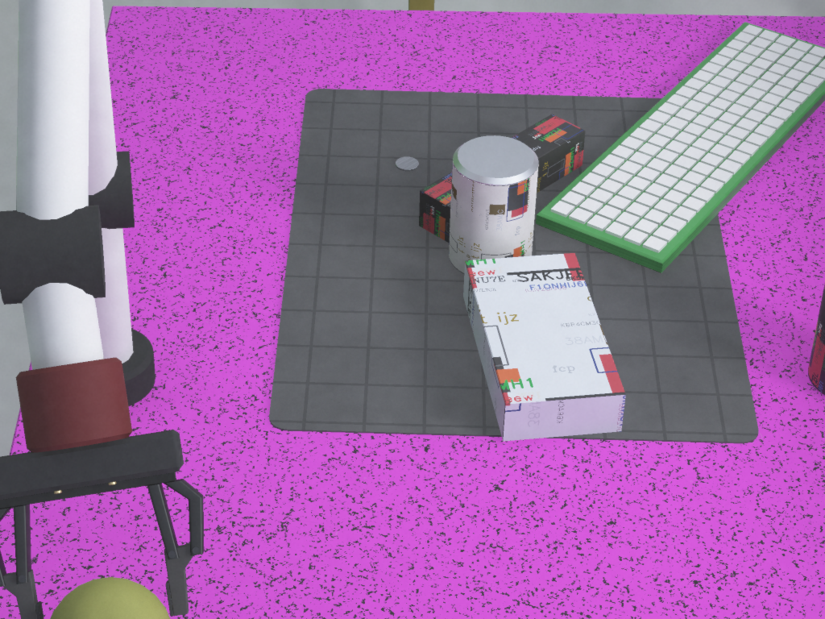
Quick one: depth of the can at (492, 200)? -> roughly 5.4 feet
What distance separates the box at (542, 347) from the camera? -> roughly 5.1 feet
Ranking the keyboard at (693, 149) and the surface at (550, 521) by distance from the camera, which comes out farther? -> the keyboard at (693, 149)
How long would a straight line from the surface at (715, 140) to the keyboard at (693, 149) be? -> roughly 0.1 feet
